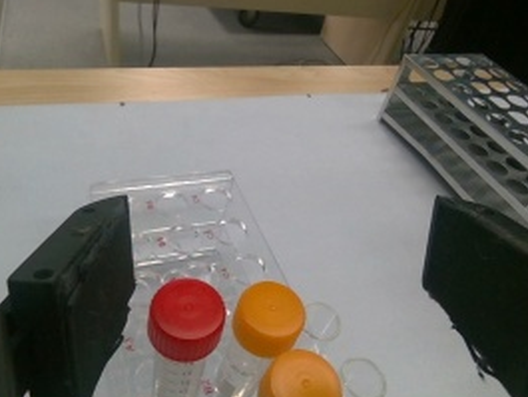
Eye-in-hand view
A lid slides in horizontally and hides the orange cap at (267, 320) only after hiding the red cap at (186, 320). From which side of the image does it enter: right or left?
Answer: left
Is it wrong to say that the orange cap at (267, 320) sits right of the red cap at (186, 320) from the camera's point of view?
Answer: no
